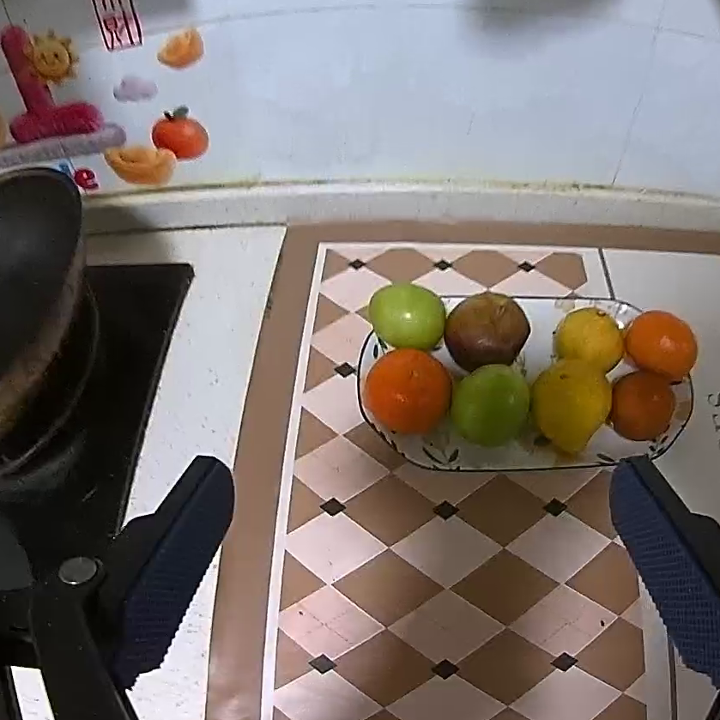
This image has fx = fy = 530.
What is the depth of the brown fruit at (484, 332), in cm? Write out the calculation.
Physical size: about 6.6 cm
Opposite edges: (446, 345), (527, 318)
Size in the image = sqrt((527 - 446)^2 + (345 - 318)^2) = 85 px
Distance = focal length * physical size / size in the image = 530 * 6.6 / 85 = 41.2 cm
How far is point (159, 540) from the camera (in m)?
0.08
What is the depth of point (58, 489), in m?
0.36
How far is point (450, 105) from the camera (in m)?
0.45
